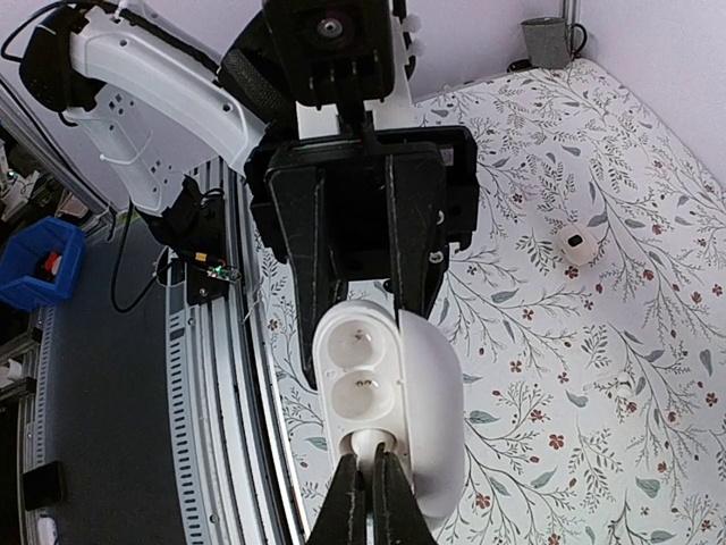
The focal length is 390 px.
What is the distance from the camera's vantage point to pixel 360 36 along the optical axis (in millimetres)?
101

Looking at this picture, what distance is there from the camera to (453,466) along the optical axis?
0.285 ft

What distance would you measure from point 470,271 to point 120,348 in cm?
54.1

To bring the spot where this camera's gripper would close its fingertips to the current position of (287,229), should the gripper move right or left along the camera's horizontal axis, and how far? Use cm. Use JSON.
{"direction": "left", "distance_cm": 2.8}

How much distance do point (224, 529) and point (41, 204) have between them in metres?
1.14

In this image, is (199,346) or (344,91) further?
(199,346)

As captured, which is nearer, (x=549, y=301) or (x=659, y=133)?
(x=549, y=301)

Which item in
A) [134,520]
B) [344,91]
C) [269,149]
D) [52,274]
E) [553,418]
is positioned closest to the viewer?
[344,91]

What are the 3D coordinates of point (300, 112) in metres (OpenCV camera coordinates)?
(-0.028, -0.069, 0.158)

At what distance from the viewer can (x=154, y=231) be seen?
18.55 inches

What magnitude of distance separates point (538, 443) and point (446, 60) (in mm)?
648

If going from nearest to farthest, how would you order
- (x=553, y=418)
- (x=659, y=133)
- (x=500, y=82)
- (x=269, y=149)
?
1. (x=269, y=149)
2. (x=553, y=418)
3. (x=659, y=133)
4. (x=500, y=82)

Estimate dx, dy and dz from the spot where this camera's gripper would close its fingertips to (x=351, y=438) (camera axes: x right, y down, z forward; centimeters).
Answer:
(-0.5, -0.7, 0.5)

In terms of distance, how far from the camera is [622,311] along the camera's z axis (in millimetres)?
379

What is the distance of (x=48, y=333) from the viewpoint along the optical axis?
60.4 cm

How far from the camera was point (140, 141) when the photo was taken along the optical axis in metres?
0.35

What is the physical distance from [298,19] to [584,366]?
1.351 ft

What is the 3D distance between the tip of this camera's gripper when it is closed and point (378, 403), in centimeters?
1.8

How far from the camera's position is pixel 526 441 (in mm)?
345

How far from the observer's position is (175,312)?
1.758ft

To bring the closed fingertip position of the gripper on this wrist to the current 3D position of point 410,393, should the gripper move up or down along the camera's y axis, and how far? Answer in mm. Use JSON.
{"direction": "up", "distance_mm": 24}

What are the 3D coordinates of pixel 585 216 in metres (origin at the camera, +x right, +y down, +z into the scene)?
(0.291, -0.070, 0.448)

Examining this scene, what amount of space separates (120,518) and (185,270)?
39.2cm

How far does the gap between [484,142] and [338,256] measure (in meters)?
0.46

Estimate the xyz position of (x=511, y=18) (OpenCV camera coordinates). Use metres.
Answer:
(0.279, -0.477, 0.594)

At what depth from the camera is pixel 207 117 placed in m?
0.24

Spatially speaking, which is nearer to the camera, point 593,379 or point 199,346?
point 593,379
